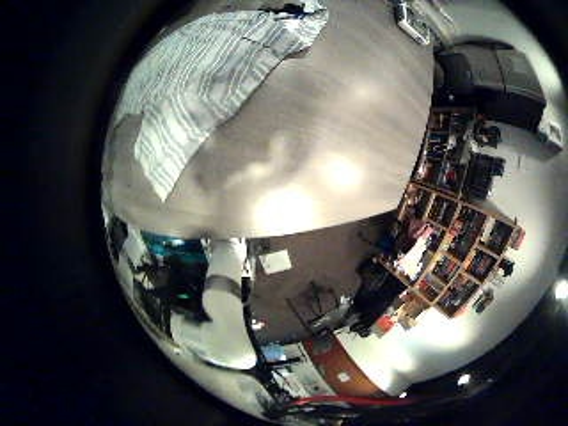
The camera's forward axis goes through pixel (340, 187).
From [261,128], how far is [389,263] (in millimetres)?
2466

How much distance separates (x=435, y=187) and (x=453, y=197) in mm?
297

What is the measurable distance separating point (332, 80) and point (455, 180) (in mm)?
1975

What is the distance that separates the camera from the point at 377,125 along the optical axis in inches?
12.75

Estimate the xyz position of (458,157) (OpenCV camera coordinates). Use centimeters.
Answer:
(168.9, -43.7, 147.7)

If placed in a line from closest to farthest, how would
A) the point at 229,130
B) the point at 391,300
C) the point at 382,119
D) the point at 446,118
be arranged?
the point at 229,130
the point at 382,119
the point at 446,118
the point at 391,300

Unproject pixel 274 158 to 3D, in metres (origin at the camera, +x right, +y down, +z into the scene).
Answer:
(-0.125, -0.054, 0.231)

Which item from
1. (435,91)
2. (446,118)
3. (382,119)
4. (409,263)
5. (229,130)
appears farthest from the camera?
(446,118)

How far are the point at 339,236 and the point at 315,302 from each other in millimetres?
1361

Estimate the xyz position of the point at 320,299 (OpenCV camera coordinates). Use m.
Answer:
(-0.327, 1.790, 1.730)

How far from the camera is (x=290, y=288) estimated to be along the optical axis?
1359mm

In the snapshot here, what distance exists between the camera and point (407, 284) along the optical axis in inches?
63.55

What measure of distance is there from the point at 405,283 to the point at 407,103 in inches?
90.58

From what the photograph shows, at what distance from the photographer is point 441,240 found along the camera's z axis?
155.3 cm

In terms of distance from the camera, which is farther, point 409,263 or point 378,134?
point 409,263

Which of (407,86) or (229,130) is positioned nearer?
(229,130)

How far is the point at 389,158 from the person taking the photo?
1.263ft

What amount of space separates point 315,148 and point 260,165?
0.372 feet

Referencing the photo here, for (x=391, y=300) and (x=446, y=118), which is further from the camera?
(x=391, y=300)

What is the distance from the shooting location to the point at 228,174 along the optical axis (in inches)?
7.66

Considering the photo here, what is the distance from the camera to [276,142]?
8.80 inches

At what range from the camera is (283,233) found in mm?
285

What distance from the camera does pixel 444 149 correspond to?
4.852 feet
